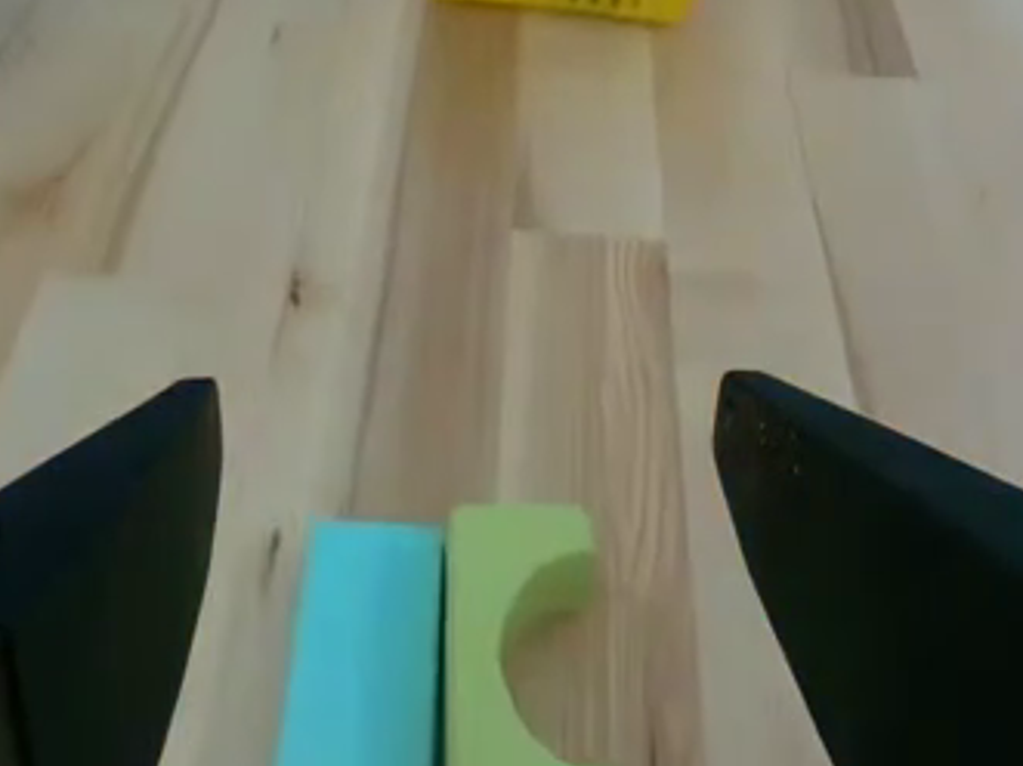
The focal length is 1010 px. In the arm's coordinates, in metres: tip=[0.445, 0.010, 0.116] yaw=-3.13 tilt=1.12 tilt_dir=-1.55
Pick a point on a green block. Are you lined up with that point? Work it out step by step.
Green block: pixel (477, 640)
Going straight down, the gripper lands at: (448, 722)
Gap right in the picture ~ 0.006 m
Gap up in the picture ~ 0.014 m
Picture right, in the arm's axes = (cos(yaw), sin(yaw)) = (cos(-3.13), sin(-3.13)) = (-1.000, -0.012)
Picture up, in the arm's axes = (-sin(yaw), cos(yaw)) = (0.012, -1.000)
Move = gap right * picture right + gap up * picture up = 0.006 * (-1.000, -0.012) + 0.014 * (0.012, -1.000) = (-0.006, -0.014) m
Goal = tip + move = (0.445, 0.010) + (-0.006, -0.014) = (0.439, -0.004) m
Distance to move = sqrt((-0.006)**2 + (-0.014)**2) = 0.015 m
Lined up (within 0.02 m)? 0.015 < 0.02, so yes
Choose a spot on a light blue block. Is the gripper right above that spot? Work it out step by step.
Light blue block: pixel (360, 656)
Going straight down, the gripper lands at: (448, 722)
Gap right in the picture ~ -0.016 m
Gap up in the picture ~ 0.016 m
Picture right, in the arm's axes = (cos(yaw), sin(yaw)) = (cos(-3.13), sin(-3.13)) = (-1.000, -0.012)
Picture up, in the arm's axes = (-sin(yaw), cos(yaw)) = (0.012, -1.000)
Move = gap right * picture right + gap up * picture up = -0.016 * (-1.000, -0.012) + 0.016 * (0.012, -1.000) = (0.016, -0.016) m
Goal = tip + move = (0.445, 0.010) + (0.016, -0.016) = (0.461, -0.006) m
Distance to move = sqrt(0.016**2 + (-0.016)**2) = 0.023 m
Lined up (within 0.02 m)? 0.023 >= 0.02, so no
